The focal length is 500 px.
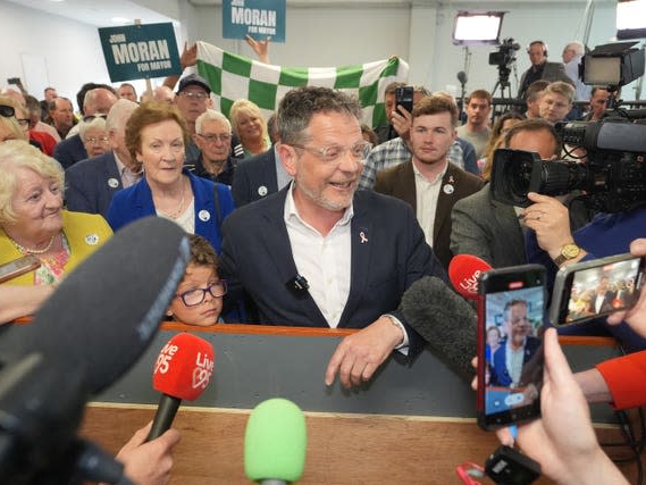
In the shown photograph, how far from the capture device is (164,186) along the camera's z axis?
216 cm

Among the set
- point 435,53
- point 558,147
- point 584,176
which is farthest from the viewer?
point 435,53

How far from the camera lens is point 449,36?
10.3 m

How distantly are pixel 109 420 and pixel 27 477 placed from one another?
1.05 m

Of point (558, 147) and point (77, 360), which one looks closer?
point (77, 360)

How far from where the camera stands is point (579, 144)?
1391 millimetres

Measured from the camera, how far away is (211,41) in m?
10.8

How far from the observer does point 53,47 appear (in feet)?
29.1

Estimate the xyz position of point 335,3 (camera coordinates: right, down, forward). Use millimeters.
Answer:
(260, -5013, 10421)

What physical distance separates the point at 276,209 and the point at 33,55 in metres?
8.75

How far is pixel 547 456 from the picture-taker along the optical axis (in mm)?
731

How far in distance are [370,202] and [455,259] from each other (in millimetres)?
524

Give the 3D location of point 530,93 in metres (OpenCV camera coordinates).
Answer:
(1.73, -1.24, 4.16)

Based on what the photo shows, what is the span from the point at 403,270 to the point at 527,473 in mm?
833

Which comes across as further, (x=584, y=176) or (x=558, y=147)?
(x=558, y=147)

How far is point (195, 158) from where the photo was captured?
122 inches

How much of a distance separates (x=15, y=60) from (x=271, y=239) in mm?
8349

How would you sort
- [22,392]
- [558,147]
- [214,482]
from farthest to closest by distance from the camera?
[558,147]
[214,482]
[22,392]

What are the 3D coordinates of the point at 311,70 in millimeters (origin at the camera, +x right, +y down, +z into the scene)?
(-107, -1601, 4624)

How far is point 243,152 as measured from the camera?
348cm

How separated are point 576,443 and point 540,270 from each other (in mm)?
248

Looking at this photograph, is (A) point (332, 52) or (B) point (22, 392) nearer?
(B) point (22, 392)

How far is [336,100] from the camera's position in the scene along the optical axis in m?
1.50
